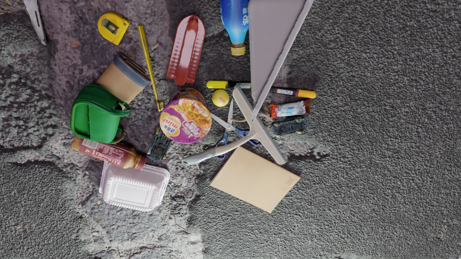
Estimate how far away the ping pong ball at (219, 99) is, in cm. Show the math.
Endpoints: (220, 89), (220, 107)
Actual size ≈ 4.2 cm
Size in the image = 107 - 89 = 18 px
Focal length ≈ 330 px
Distance = focal length · actual size / size in the image = 330 · 4.2 / 18 = 77.0 cm
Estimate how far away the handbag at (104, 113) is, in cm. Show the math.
Endpoints: (76, 97), (128, 114)
Actual size ≈ 12.4 cm
Size in the image = √((128 - 76)² + (114 - 97)²) = 55 px
Distance = focal length · actual size / size in the image = 330 · 12.4 / 55 = 74.4 cm
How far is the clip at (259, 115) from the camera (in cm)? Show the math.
Endpoints: (231, 120), (269, 128)
Actual size ≈ 9.5 cm
Size in the image = √((269 - 231)² + (128 - 120)²) = 39 px
Distance = focal length · actual size / size in the image = 330 · 9.5 / 39 = 80.4 cm
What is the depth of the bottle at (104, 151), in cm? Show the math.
Endpoints: (74, 137), (145, 164)
Actual size ≈ 18.6 cm
Size in the image = √((145 - 74)² + (164 - 137)²) = 76 px
Distance = focal length · actual size / size in the image = 330 · 18.6 / 76 = 80.8 cm
